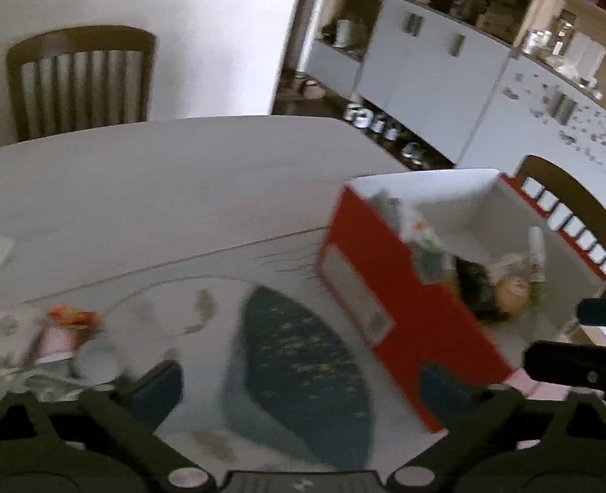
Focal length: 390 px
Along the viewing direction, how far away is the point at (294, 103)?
Approx. 272 cm.
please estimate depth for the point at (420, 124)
Approx. 227 cm.
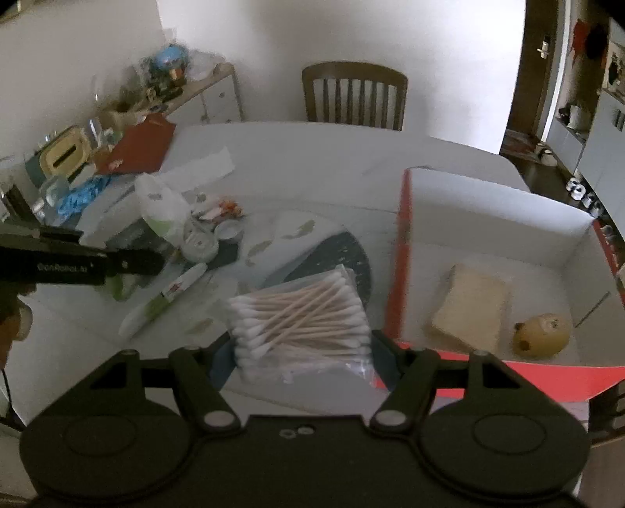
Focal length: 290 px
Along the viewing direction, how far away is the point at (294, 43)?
Approx. 98 cm.
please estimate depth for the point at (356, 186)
Approx. 46 cm.
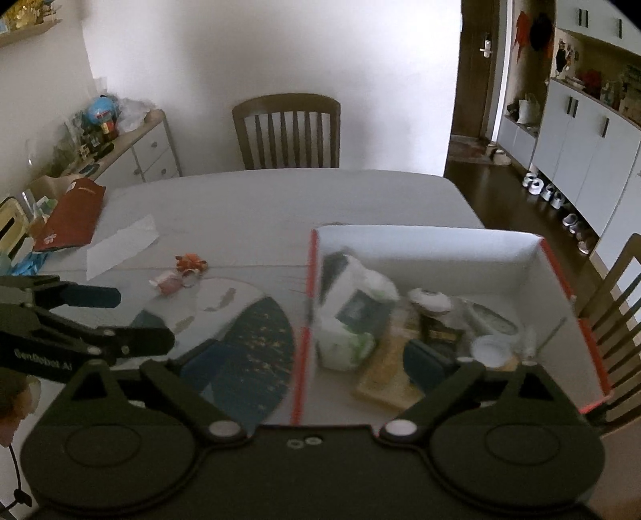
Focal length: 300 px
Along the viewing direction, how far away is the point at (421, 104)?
Approx. 107 cm.
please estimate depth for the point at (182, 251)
Approx. 46 cm.
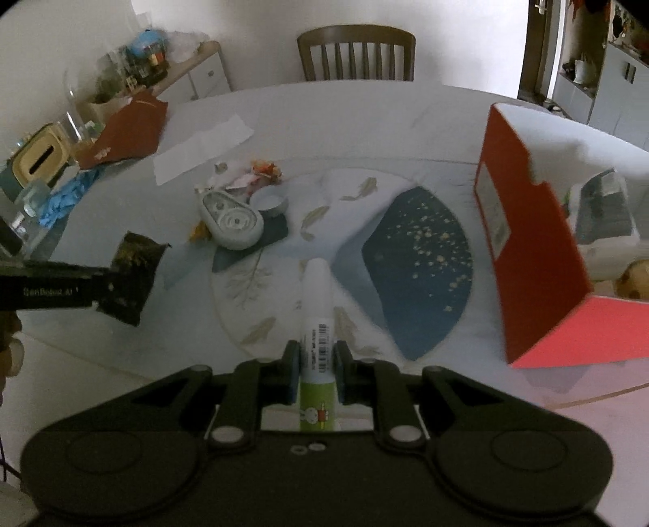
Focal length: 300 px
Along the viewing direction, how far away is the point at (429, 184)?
Approx. 31 cm.
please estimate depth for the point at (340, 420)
Approx. 19 cm.
